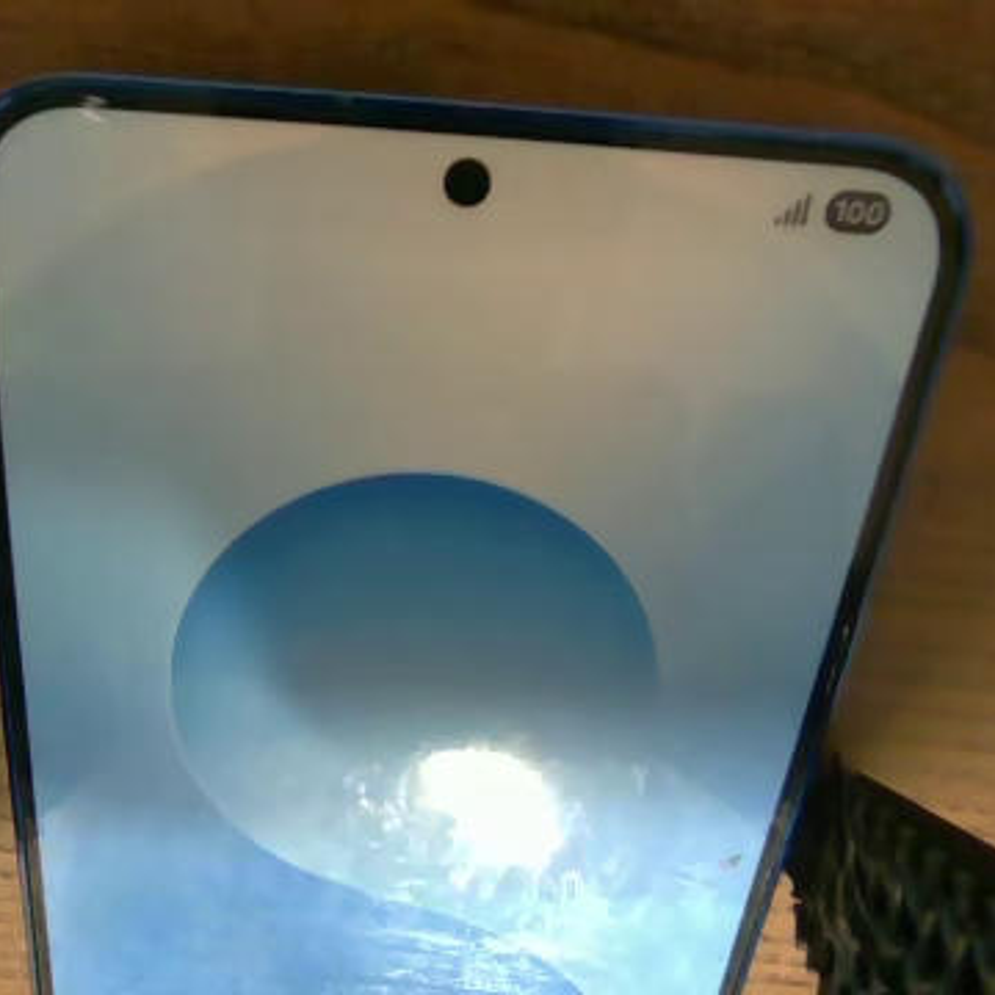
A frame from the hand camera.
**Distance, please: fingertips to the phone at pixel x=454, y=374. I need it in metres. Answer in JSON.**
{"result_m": 0.050}

